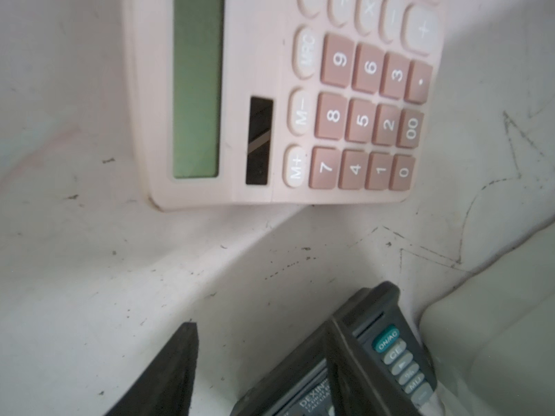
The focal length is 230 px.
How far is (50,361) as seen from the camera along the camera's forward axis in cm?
11.1

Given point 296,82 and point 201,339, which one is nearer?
point 296,82

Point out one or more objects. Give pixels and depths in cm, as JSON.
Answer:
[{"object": "pale pink plastic calculator", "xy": [292, 108], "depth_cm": 9.5}, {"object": "black plastic calculator", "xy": [401, 359], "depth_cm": 14.3}]

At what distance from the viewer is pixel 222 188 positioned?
0.089 meters

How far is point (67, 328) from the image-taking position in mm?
110

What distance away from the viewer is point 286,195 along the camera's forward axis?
0.348 ft

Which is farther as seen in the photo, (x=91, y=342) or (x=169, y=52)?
(x=91, y=342)

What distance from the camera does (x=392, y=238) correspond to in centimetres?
15.9

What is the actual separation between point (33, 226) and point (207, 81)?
100 mm

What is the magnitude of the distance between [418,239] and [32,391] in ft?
0.772

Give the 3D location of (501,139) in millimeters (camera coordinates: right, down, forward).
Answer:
(150, -44, 168)

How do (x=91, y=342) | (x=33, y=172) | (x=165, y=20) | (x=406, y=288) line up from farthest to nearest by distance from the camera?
(x=406, y=288) > (x=91, y=342) > (x=33, y=172) > (x=165, y=20)

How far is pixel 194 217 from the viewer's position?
11.7cm

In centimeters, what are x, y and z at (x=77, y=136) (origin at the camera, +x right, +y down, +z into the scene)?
(-8.7, -2.9, 9.5)

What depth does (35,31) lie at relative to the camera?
8.3 cm

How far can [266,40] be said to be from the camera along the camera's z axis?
0.086m

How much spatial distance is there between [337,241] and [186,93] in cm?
11.2

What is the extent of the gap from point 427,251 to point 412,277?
0.020 meters
